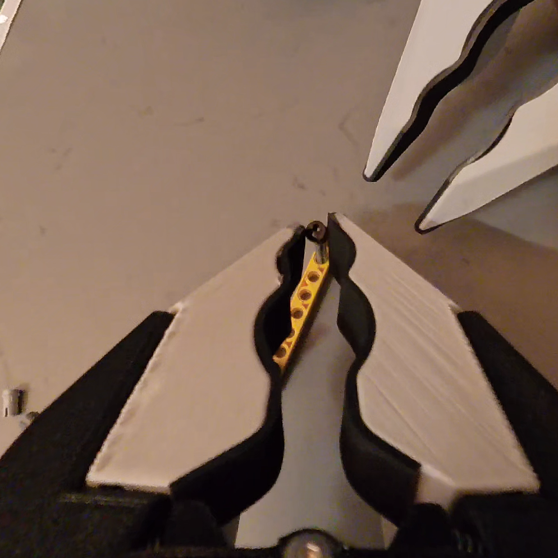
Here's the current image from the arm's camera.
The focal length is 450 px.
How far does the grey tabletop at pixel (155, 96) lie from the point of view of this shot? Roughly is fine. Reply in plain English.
Estimated at 224 mm.
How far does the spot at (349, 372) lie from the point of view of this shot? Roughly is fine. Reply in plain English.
Estimated at 171 mm.
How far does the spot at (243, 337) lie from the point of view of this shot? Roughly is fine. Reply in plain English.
Estimated at 90 mm.
